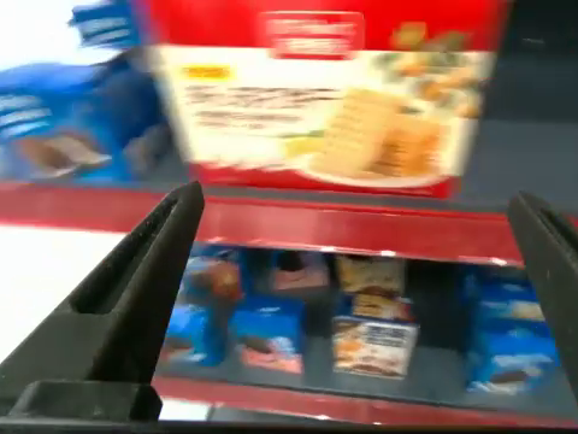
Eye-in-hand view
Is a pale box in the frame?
yep
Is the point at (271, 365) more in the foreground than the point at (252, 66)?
nope
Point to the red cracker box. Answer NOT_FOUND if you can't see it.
(324, 98)
